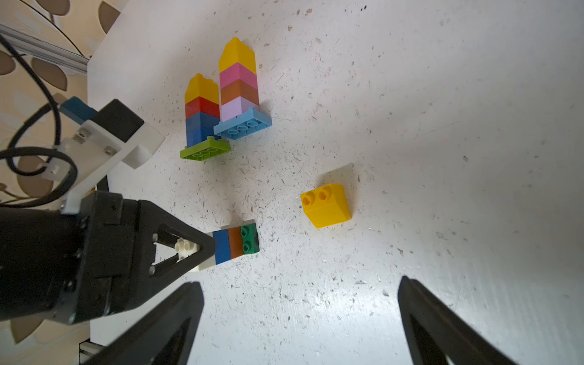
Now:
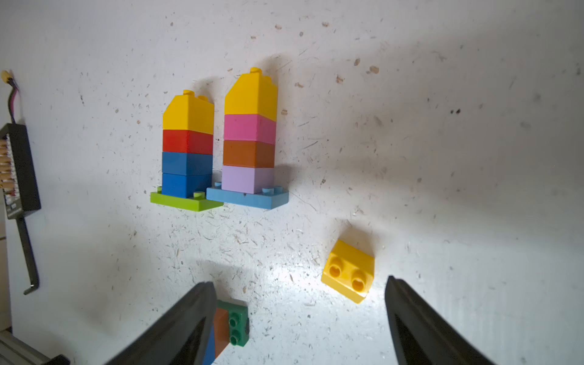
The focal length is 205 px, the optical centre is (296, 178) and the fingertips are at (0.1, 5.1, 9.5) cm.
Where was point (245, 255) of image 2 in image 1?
[249, 181]
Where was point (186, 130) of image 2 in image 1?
[198, 96]
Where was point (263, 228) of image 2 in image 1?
[258, 153]
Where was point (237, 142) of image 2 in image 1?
[228, 86]
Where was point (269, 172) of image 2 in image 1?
[254, 105]
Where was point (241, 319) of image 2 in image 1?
[250, 231]
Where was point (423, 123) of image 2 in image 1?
[346, 26]
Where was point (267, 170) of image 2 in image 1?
[253, 103]
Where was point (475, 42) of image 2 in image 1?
out of view
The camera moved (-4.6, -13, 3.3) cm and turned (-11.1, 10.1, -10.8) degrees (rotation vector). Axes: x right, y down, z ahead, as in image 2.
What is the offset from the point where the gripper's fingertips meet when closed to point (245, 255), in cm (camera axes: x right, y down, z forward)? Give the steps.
In image 1: (249, 181)
Lens distortion: small
Without the rotation = (249, 181) rotated by (11.1, -10.1, 10.8) degrees = (212, 127)
Parallax in y = 127 - 255 = -128 px
Pixels from centre = 127 - 178 = -51 px
Depth = (focal length * move down - pixels from centre * move ahead) / parallax = (205 * (-13) - (-51) * 3.3) / (-128) = (-2665 - (-168.3)) / (-128) = -2496.7 / (-128) = 19.5 cm
Right of the camera ~ -4.9 cm
Down from the camera ~ 6.9 cm
Offset = (right, down, depth) - fingertips = (-4.9, 6.9, 19.5) - (0.1, 5.1, 9.5) = (-5.0, 1.8, 10.0) cm
Is that point where the fingertips would close? no
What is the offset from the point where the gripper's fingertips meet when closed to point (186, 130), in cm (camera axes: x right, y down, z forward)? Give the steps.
In image 1: (198, 96)
Lens distortion: small
Without the rotation = (198, 96) rotated by (11.1, -10.1, 10.8) degrees = (159, 7)
Parallax in y = 7 - 130 = -123 px
Pixels from centre = 7 - 178 = -171 px
Depth = (focal length * move down - pixels from centre * move ahead) / parallax = (205 * (-13) - (-171) * 3.3) / (-123) = (-2665 - (-564.3)) / (-123) = -2100.7 / (-123) = 17.1 cm
Right of the camera ~ -9.2 cm
Down from the camera ~ -3.8 cm
Offset = (right, down, depth) - fingertips = (-9.2, -3.8, 17.1) - (0.1, 5.1, 9.5) = (-9.3, -8.9, 7.6) cm
Is that point where the fingertips would close? no
